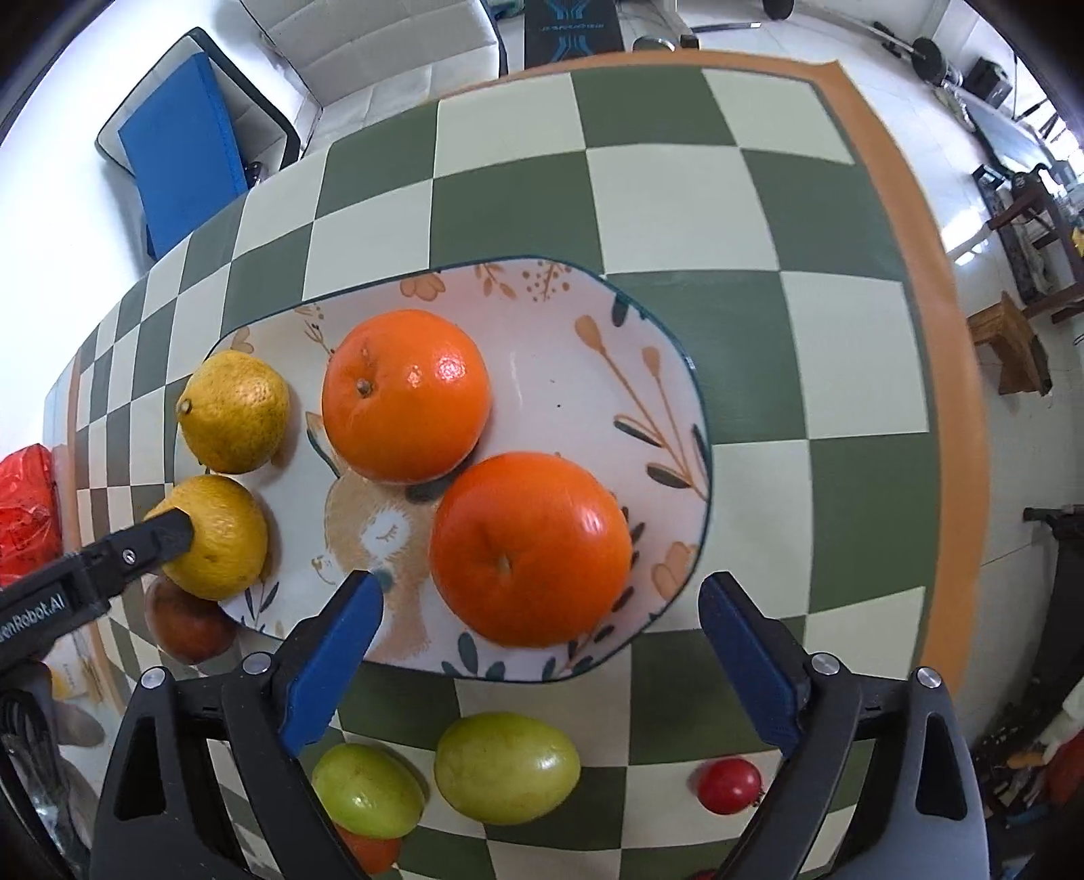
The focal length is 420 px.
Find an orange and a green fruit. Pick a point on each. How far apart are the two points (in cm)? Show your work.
Orange: at (532, 545), depth ≈ 10.8 cm
Green fruit: at (506, 768), depth ≈ 12.4 cm
Difference across the image ≈ 9.3 cm
Depth difference = 12.4 - 10.8 = 1.6 cm
Total distance = sqrt(difference across the image^2 + depth difference^2) = sqrt(9.3^2 + 1.6^2) = 9.4 cm
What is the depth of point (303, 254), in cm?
19.1
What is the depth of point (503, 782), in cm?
12.1
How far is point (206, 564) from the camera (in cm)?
13.4
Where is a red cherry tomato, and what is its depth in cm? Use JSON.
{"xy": [728, 786], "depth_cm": 12.8}
